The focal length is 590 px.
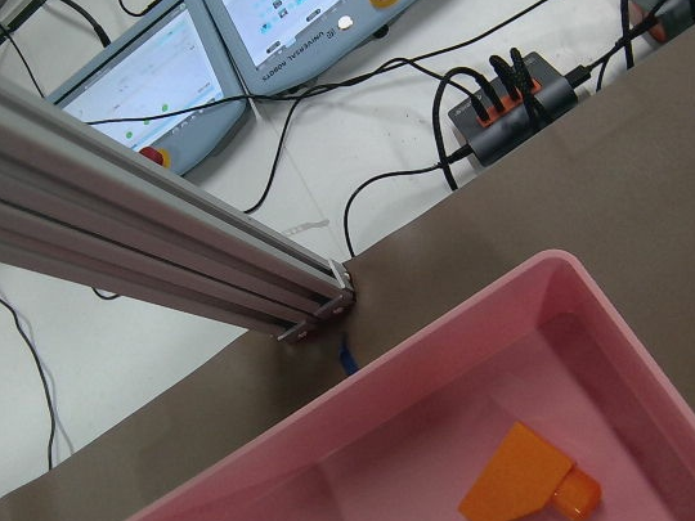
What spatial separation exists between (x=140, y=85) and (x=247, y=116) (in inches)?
5.98

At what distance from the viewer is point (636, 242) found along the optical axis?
373 mm

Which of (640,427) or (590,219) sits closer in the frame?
(640,427)

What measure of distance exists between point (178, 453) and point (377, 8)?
45.4 centimetres

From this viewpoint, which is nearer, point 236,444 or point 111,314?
point 236,444

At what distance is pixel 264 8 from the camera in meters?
0.667

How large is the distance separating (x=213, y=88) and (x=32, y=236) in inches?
18.37

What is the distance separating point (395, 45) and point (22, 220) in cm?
47.1

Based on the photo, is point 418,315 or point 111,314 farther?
point 111,314

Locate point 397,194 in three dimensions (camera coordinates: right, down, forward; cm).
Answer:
(4.7, -6.3, 57.0)

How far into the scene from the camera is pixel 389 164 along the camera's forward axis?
0.584 metres

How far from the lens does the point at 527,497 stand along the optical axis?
33.1 centimetres

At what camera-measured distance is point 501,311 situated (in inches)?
12.93

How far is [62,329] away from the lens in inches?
28.39

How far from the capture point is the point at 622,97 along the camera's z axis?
400mm

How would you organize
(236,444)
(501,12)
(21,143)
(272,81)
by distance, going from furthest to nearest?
(272,81) → (501,12) → (236,444) → (21,143)

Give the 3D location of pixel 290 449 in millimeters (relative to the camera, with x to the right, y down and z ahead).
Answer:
(-35, 117, 367)

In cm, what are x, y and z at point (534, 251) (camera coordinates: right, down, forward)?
(12.5, -0.6, 39.8)

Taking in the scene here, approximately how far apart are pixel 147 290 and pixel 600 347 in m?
0.267

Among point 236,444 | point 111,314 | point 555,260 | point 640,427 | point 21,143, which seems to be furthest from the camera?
point 111,314

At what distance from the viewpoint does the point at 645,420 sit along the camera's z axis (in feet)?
1.128

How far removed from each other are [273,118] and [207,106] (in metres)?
0.072

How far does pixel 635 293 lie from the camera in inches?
14.40
